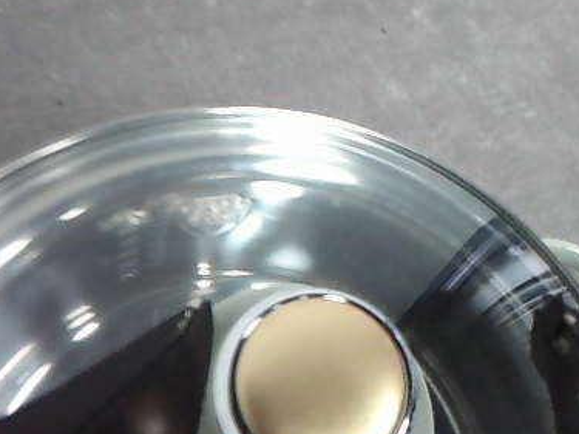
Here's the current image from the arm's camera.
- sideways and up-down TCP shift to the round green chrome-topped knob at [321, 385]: left: 12 millimetres, down: 24 millimetres
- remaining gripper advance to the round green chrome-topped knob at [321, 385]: 13 millimetres
